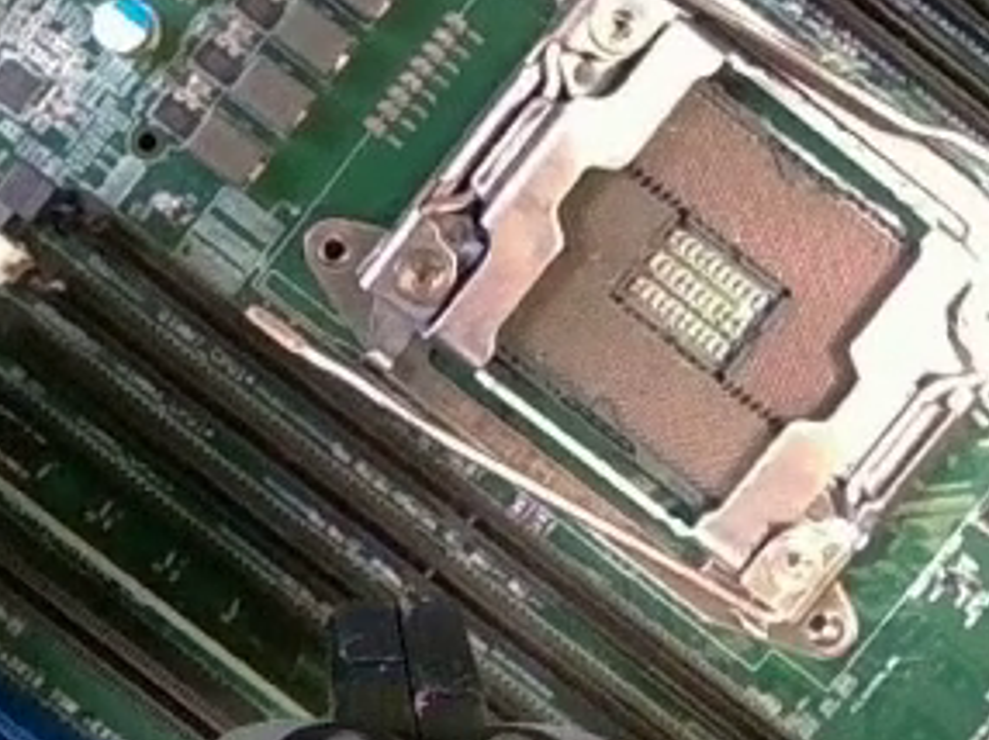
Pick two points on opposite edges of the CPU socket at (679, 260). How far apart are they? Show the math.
Real span: about 8.2 cm
Edges: (489, 111), (929, 457)
Span in pixels = sqrt((929 - 489)^2 + (457 - 111)^2) = 560 px
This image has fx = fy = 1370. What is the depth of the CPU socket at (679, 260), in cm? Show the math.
Depth = focal length * real span / span in pixels = 1370 * 8.2 / 560 = 20.1 cm
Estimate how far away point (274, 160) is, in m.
0.205
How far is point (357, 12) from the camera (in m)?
0.199
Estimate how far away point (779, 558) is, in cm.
19.9
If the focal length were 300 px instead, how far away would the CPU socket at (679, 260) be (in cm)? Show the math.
Depth = focal length * real span / span in pixels = 300 * 8.2 / 560 = 4.4 cm
